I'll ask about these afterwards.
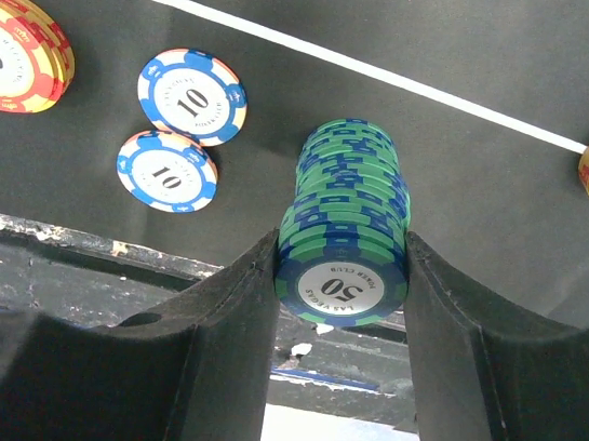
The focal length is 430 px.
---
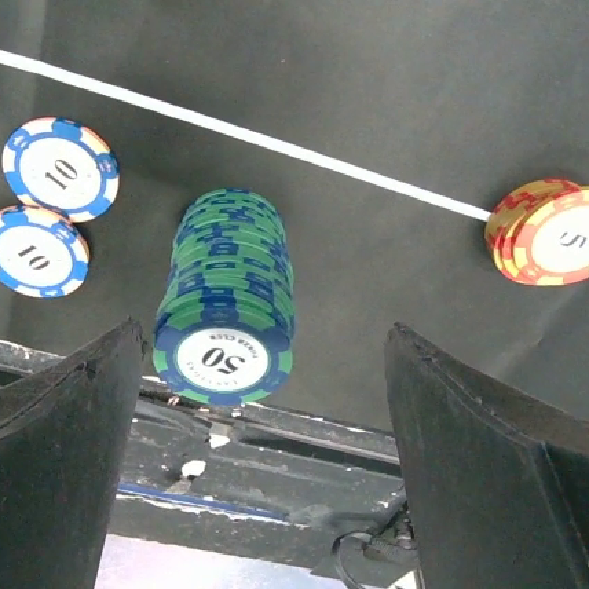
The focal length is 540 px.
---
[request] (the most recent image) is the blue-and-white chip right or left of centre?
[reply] left
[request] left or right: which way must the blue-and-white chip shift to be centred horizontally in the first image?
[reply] right
